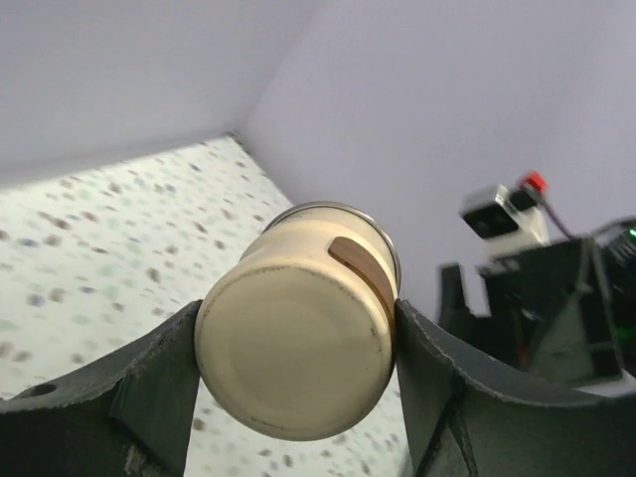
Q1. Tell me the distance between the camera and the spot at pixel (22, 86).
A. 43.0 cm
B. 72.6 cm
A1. A

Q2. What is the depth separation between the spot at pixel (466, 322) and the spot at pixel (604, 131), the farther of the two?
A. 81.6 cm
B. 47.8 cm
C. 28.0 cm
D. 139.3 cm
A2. C

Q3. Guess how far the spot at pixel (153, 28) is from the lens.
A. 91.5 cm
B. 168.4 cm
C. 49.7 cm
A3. C

